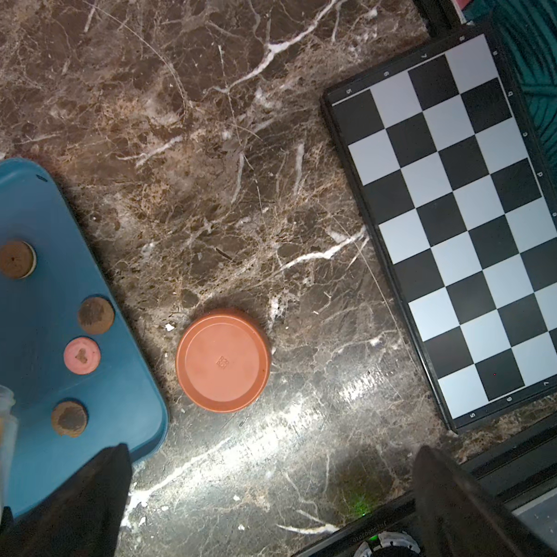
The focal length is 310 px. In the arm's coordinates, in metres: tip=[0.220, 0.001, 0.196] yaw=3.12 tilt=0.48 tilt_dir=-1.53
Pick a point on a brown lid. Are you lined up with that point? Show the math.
Brown lid: pixel (223, 360)
Spot straight below the gripper: (277, 349)
Error right in the image ≈ -0.045 m
Error up in the image ≈ -0.006 m
Image right, in the arm's axes = (cos(yaw), sin(yaw)) = (cos(3.12), sin(3.12)) = (-1.000, 0.022)
Image up, in the arm's axes = (-sin(yaw), cos(yaw)) = (-0.022, -1.000)
Move = error right × image right + error up × image up = -0.045 × (-1.000, 0.022) + (-0.006) × (-0.022, -1.000) = (0.045, 0.005) m
Target = tip + move = (0.220, 0.001) + (0.045, 0.005) = (0.265, 0.006) m
Distance to move = √(0.045² + 0.005²) = 0.045 m
Lined up (within 0.02 m)? 0.045 ≥ 0.02, so no
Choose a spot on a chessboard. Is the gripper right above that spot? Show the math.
Chessboard: pixel (465, 230)
Spot straight below the gripper: (277, 349)
Error right in the image ≈ 0.148 m
Error up in the image ≈ 0.096 m
Image right, in the arm's axes = (cos(yaw), sin(yaw)) = (cos(3.12), sin(3.12)) = (-1.000, 0.022)
Image up, in the arm's axes = (-sin(yaw), cos(yaw)) = (-0.022, -1.000)
Move = error right × image right + error up × image up = 0.148 × (-1.000, 0.022) + 0.096 × (-0.022, -1.000) = (-0.150, -0.093) m
Target = tip + move = (0.220, 0.001) + (-0.150, -0.093) = (0.070, -0.092) m
Distance to move = √((-0.150)² + (-0.093)²) = 0.176 m
Lined up (within 0.02 m)? 0.176 ≥ 0.02, so no
